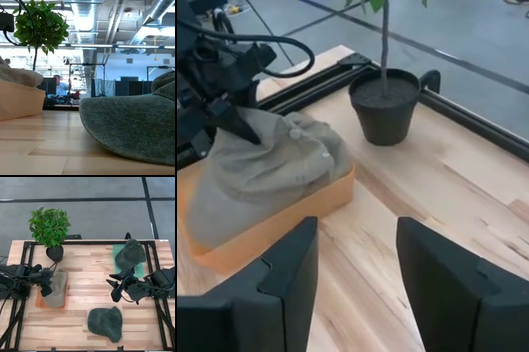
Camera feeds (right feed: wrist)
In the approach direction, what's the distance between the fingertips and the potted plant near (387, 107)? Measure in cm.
About 42.5 cm

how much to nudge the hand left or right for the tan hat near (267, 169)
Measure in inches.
Left by 3.7 in

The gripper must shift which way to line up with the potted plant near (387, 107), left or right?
Right

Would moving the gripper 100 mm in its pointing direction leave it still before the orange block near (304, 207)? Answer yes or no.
Yes

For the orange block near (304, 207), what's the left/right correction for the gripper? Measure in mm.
Left by 42 mm

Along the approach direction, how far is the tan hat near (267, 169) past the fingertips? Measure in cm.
About 33.0 cm

